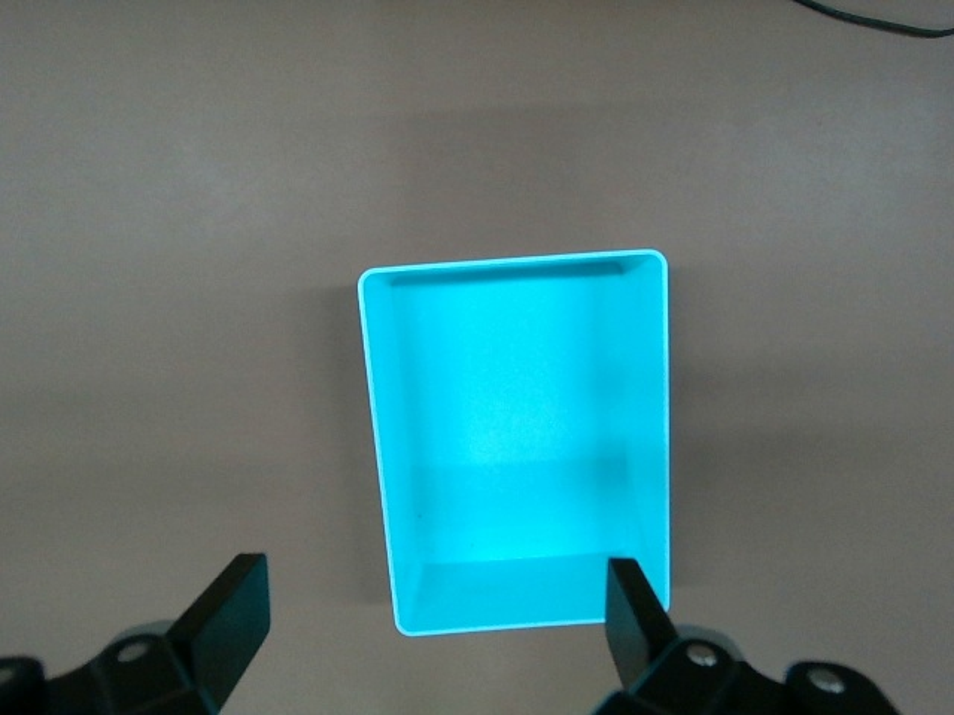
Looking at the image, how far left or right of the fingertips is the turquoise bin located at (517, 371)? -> Best guess: 1.9 in right.
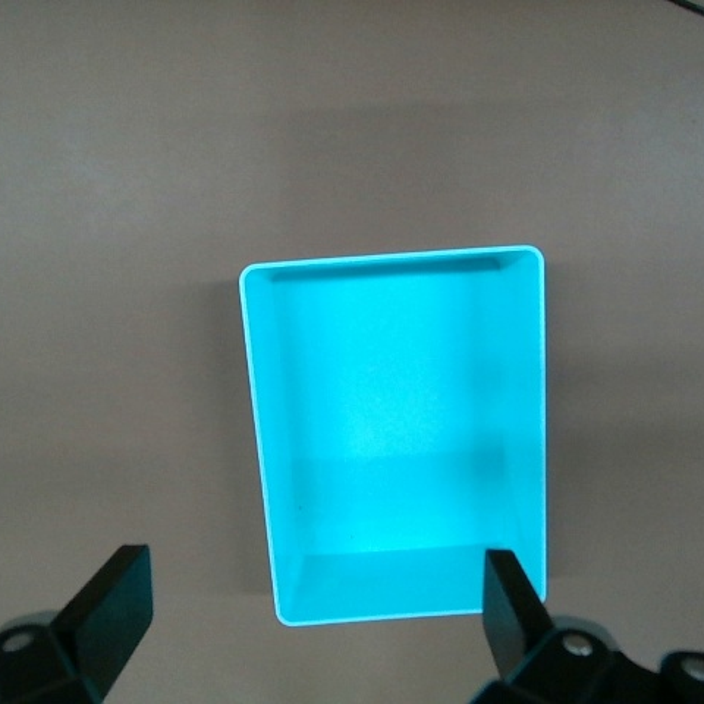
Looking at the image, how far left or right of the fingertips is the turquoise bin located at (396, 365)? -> Best guess: 1.9 in right.
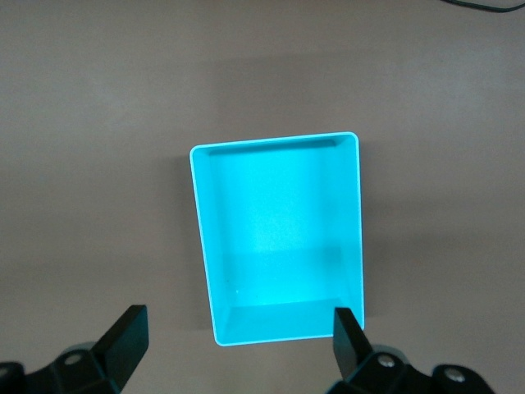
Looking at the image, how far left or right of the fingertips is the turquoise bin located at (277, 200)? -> Best guess: 1.5 in right.
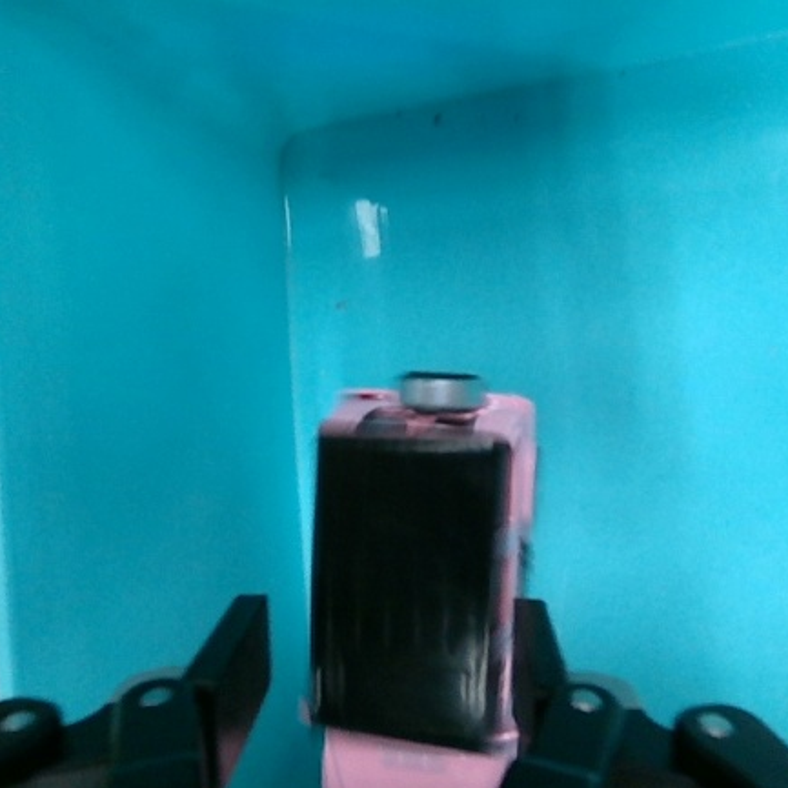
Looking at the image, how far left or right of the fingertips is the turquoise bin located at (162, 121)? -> Best guess: 2.5 in left.
